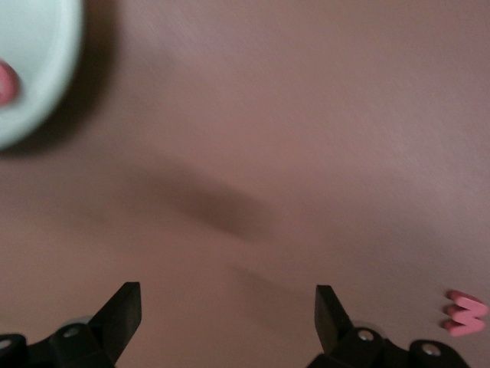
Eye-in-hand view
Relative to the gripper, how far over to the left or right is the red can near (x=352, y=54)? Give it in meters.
No red can visible

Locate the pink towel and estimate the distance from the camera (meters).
Pink towel not visible

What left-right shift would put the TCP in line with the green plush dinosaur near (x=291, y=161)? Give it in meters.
No green plush dinosaur in this image

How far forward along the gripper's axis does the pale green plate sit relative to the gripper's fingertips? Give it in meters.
Approximately 0.048 meters

